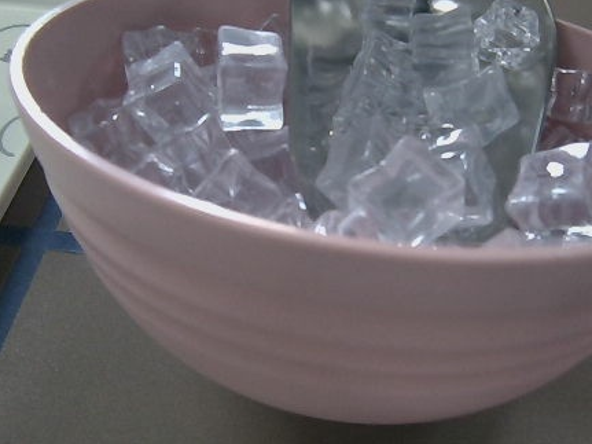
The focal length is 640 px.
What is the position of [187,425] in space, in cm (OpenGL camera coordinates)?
(-3.8, -7.1, -22.9)

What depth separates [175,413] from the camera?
23.1 cm

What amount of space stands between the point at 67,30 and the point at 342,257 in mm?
130

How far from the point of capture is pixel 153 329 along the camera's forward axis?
157mm

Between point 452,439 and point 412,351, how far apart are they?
4.54 inches

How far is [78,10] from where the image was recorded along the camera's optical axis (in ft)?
0.65

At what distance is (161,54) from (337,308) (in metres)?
0.13

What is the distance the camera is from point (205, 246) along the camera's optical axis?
4.72 inches

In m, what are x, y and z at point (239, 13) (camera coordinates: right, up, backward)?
(-0.021, 0.079, -0.244)

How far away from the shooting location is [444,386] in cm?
13.6

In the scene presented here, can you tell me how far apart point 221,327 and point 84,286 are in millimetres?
143

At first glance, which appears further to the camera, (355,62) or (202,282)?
(355,62)

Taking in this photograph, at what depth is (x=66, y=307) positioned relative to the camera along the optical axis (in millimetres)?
257

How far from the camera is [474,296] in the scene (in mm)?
115

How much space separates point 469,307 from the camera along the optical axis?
117 mm

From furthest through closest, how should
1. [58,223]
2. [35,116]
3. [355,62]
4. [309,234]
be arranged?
1. [58,223]
2. [355,62]
3. [35,116]
4. [309,234]

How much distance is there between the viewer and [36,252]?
0.892ft

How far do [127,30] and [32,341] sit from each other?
0.12 m

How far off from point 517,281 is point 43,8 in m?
0.33

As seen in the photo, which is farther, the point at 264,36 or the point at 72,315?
the point at 72,315

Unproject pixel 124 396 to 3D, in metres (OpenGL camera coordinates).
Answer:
(-0.061, -0.062, -0.235)

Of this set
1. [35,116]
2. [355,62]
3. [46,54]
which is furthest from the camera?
[355,62]

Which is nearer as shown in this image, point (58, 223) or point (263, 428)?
point (263, 428)
